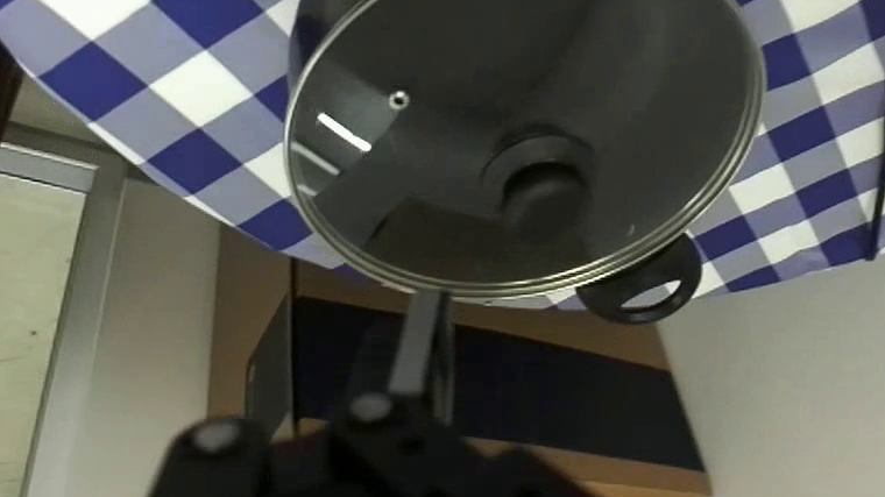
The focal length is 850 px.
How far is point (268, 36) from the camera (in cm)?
48.4
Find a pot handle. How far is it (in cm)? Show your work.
Position in the image: (673, 265)
Endpoints: (596, 315), (700, 262)
Size in the image = sqrt((700 - 596)^2 + (315 - 262)^2) = 117 px
True size: about 7.6 cm
Depth = focal length * true size / size in the image = 850 * 7.6 / 117 = 55.2 cm
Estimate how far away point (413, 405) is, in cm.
11.8
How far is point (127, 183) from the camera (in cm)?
125.4
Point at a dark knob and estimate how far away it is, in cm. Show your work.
Position in the image: (544, 204)
Endpoints: (502, 202), (587, 202)
Size in the image = 587 - 502 = 85 px
True size: about 4.1 cm
Depth = focal length * true size / size in the image = 850 * 4.1 / 85 = 41.0 cm
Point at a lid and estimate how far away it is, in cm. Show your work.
Position in the image: (507, 157)
Endpoints: (288, 149), (763, 81)
Size in the image = sqrt((763 - 288)^2 + (149 - 81)^2) = 480 px
True size: about 24.9 cm
Depth = focal length * true size / size in the image = 850 * 24.9 / 480 = 44.1 cm
